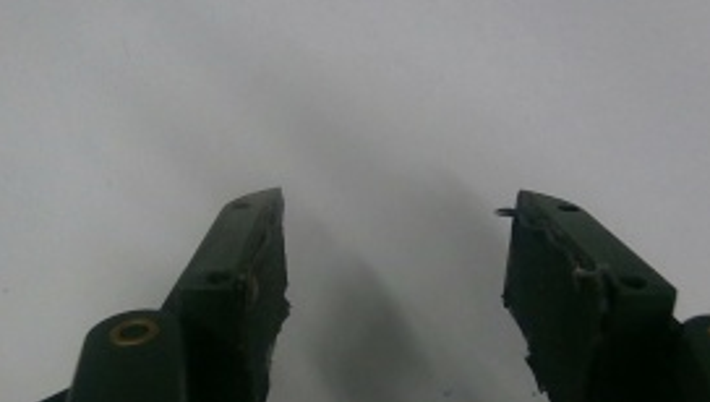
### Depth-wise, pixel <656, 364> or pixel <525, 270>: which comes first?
In the comparison between pixel <656, 364> and pixel <525, 270>, the closer to the camera is pixel <656, 364>.

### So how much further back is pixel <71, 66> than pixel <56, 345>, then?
Relative to pixel <56, 345>, pixel <71, 66> is further back by 2.8 cm.

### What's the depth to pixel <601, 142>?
The distance from the camera to pixel <601, 142> is 15.5 cm.

